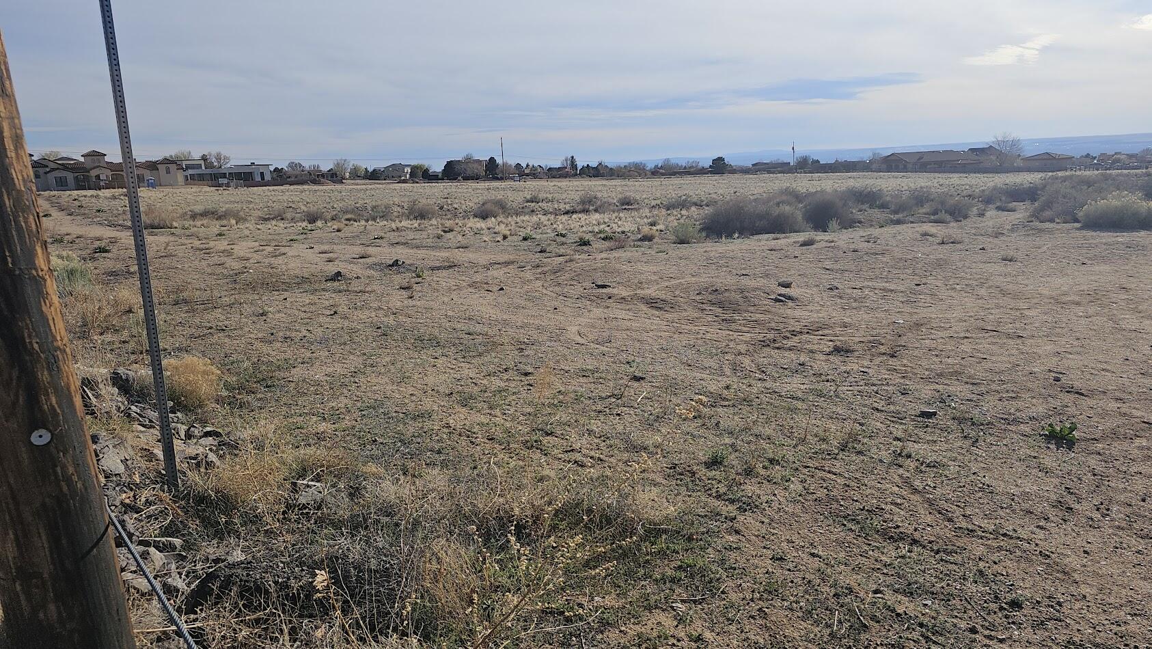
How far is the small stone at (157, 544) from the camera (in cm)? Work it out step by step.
Endpoints: (136, 544), (182, 544)
Physical span: about 27.2 cm
Span in the image = 182 - 136 = 46 px
Focal length: about 690 px
Depth = focal length * physical span / span in the image = 690 * 27.2 / 46 = 408.0 cm
